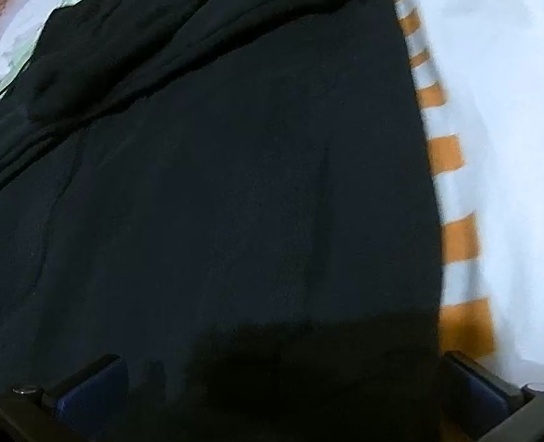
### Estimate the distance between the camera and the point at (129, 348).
~18.3 cm

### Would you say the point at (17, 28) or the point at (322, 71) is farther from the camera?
the point at (17, 28)

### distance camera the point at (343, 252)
~15.6 cm

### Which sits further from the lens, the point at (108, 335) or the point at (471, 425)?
the point at (108, 335)

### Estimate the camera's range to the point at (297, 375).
~14.2 cm

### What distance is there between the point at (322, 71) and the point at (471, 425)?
~16.2 cm

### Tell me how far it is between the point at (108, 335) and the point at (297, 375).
~9.2 cm

